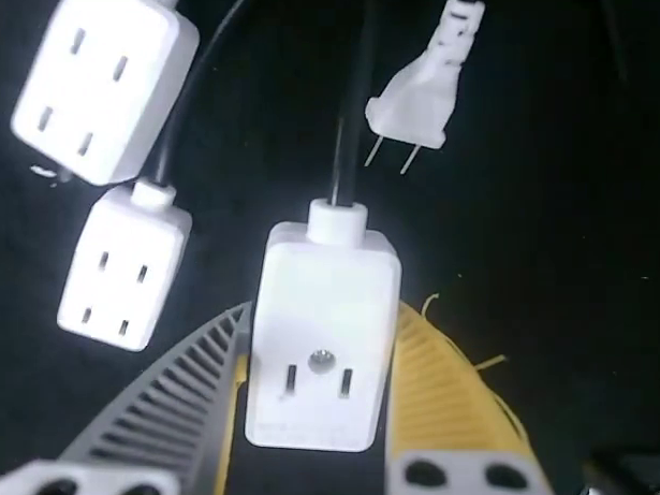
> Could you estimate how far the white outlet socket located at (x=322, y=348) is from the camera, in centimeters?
11.4
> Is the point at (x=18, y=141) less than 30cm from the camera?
Yep
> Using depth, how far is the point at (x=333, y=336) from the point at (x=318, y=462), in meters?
0.127
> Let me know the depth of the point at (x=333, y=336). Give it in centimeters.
11.3
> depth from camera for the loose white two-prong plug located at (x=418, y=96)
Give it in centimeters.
13.3
